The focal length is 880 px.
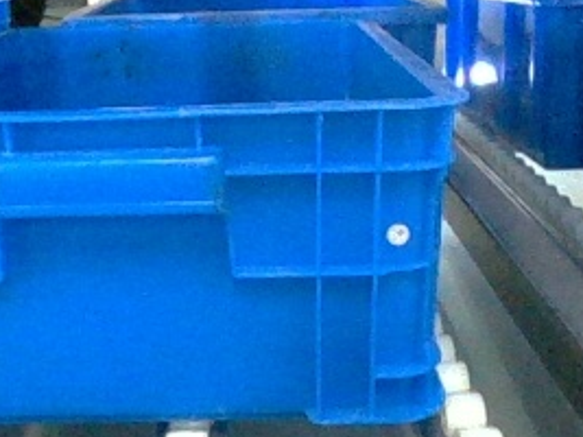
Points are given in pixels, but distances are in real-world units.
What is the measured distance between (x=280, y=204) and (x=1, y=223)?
127 millimetres

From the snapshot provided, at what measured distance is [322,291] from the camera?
413 millimetres

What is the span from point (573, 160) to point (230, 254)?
0.577 meters

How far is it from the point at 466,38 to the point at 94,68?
537 millimetres

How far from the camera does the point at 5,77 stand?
0.734 m

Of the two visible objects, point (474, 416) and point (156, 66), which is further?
point (156, 66)

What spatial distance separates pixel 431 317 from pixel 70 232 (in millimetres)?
176

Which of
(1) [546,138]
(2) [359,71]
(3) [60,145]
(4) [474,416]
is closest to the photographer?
(3) [60,145]

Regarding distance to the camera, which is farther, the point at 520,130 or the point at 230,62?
the point at 520,130

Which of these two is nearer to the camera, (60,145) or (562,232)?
(60,145)

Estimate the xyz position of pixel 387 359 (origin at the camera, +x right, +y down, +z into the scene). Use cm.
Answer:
(4.7, 7.0, 42.8)

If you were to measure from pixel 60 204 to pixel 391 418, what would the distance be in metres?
0.190

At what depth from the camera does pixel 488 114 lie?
1084 millimetres

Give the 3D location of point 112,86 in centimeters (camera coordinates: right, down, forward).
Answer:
(-16.4, -11.9, 80.7)

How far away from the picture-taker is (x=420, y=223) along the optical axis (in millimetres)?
408

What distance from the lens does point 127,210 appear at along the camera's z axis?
37.8 centimetres

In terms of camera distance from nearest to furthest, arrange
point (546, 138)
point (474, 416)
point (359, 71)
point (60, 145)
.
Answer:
point (60, 145)
point (474, 416)
point (359, 71)
point (546, 138)

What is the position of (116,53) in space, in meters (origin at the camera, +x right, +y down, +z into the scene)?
(-0.158, -0.147, 0.801)

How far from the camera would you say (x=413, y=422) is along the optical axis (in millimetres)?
479

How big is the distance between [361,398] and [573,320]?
15.9 cm

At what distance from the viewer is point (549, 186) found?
865 millimetres

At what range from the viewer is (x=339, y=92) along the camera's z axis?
813 mm

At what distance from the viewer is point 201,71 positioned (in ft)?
2.662
